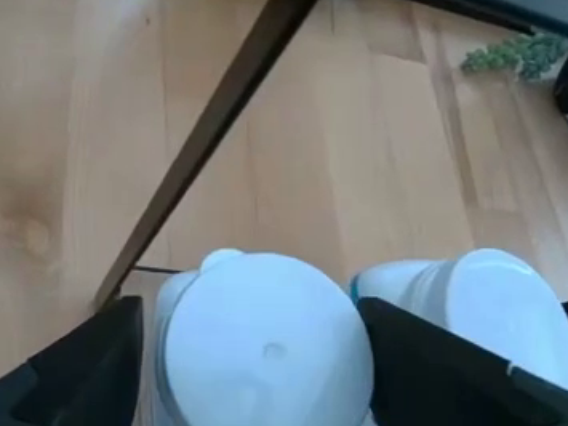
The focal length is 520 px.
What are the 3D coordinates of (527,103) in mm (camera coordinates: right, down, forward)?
(179, -81, 426)

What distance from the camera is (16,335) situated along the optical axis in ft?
0.612

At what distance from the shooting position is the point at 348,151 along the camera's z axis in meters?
0.317

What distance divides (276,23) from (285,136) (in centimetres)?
22.3

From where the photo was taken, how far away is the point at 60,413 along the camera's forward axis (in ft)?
0.189

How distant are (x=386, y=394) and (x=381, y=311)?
1.5 centimetres

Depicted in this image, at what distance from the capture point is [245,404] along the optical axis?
8.9 cm

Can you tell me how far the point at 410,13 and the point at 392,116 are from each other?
102mm

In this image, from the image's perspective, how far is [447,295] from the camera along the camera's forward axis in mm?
119

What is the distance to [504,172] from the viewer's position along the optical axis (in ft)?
1.239

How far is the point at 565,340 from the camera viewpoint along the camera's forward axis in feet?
0.426

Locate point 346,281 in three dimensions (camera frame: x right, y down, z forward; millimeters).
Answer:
(31, 35, 275)

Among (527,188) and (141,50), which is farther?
(527,188)

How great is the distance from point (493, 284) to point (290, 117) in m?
0.199

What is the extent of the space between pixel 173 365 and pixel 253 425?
0.017 meters

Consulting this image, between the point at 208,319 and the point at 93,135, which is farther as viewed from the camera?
the point at 93,135

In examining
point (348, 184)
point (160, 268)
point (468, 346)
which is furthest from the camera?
point (348, 184)

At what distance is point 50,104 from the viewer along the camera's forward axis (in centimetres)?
23.6

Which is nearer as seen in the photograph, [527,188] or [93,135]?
[93,135]

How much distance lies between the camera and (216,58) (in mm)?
300

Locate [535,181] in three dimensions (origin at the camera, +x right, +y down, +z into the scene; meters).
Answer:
(0.169, -0.020, 0.389)

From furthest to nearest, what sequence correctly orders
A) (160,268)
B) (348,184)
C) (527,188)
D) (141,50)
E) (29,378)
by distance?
(527,188) → (348,184) → (141,50) → (160,268) → (29,378)
